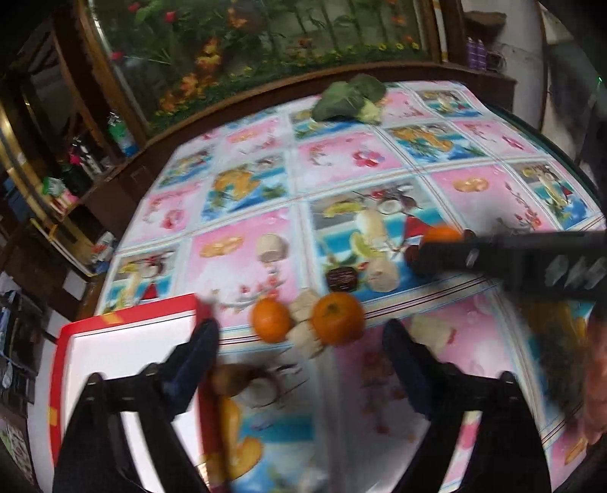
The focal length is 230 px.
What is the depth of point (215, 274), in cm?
22.2
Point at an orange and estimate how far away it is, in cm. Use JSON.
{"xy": [270, 317], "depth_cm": 14.7}
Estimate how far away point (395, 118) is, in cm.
34.4
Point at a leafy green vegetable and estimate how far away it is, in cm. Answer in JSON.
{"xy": [374, 89], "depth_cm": 32.7}
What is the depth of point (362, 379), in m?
0.13
